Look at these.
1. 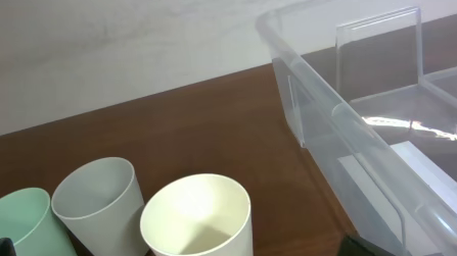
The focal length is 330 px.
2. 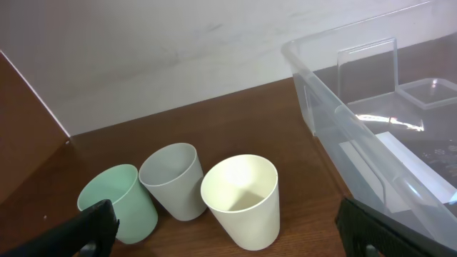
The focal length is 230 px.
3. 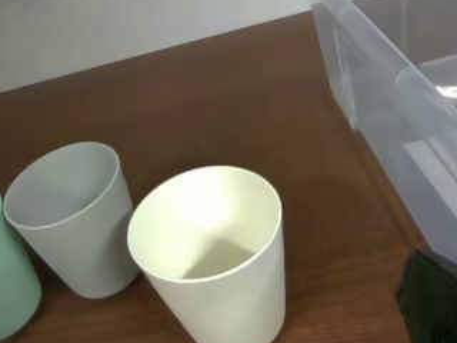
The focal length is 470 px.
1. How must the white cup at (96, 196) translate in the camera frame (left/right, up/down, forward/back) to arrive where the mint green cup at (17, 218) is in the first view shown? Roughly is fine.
Left 76 millimetres, down 21 millimetres, back 7 millimetres
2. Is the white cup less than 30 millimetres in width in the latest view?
No
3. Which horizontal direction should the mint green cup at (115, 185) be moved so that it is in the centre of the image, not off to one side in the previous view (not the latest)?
Right
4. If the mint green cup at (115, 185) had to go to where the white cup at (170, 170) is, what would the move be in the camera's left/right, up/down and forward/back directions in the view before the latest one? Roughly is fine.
Right 76 millimetres, up 21 millimetres, forward 7 millimetres
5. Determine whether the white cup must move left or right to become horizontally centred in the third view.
Right
